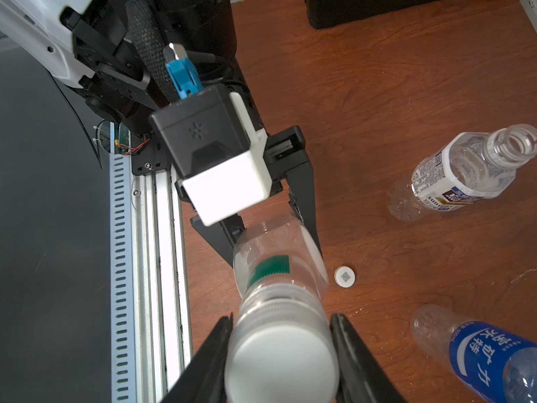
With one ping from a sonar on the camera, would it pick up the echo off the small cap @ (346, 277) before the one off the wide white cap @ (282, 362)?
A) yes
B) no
B
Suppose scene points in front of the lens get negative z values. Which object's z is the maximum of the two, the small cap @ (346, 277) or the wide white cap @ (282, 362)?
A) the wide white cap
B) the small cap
A
